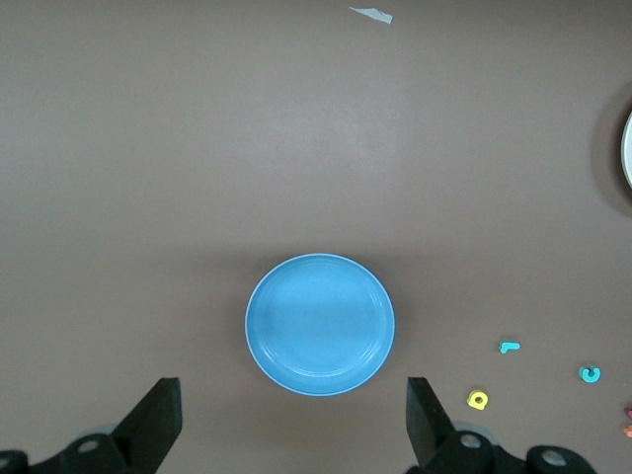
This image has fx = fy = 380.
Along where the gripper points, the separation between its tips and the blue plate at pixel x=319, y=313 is 35.6 cm.
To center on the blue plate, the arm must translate right.
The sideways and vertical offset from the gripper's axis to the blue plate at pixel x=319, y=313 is 1.0 cm to the right and 6.8 cm down.
